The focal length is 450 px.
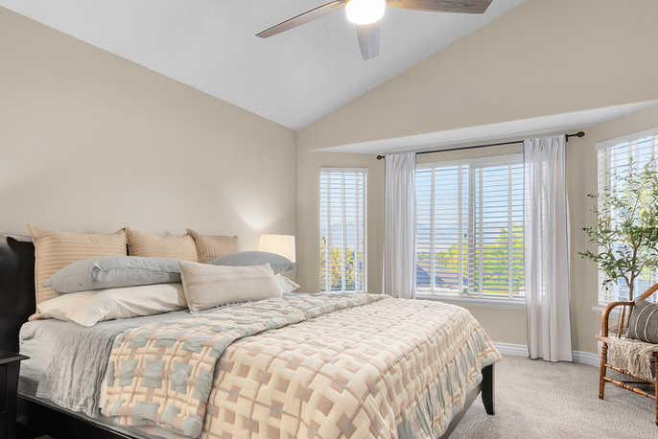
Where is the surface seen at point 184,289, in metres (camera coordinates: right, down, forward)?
(-0.88, 0.43, 2.64)

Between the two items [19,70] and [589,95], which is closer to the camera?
[19,70]

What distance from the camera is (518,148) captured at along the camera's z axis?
492 cm

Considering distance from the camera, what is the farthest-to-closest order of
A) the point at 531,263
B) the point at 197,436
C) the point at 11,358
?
1. the point at 531,263
2. the point at 11,358
3. the point at 197,436

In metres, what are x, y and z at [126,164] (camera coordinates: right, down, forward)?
(-1.57, -0.42, 3.33)

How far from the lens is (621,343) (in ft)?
10.9

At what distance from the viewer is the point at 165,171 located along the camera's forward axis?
3674mm

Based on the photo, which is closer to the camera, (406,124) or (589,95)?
(589,95)

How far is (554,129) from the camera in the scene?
4.73 m

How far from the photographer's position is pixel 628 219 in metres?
3.92

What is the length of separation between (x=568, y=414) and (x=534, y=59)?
3.05 meters

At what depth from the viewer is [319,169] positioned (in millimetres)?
5467

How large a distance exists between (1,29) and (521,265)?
4890mm

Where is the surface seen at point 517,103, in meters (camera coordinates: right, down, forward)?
(1.73, -1.08, 4.37)

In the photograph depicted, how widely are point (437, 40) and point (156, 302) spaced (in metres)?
3.66

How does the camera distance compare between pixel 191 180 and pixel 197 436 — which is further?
pixel 191 180

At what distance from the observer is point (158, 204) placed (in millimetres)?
3591

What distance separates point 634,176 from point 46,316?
4749mm

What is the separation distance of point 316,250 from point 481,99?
94.9 inches

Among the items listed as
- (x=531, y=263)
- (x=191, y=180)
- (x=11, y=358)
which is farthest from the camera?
(x=531, y=263)

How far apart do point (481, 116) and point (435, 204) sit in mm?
1159

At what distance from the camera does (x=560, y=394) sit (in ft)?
11.7

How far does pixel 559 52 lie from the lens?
13.9ft
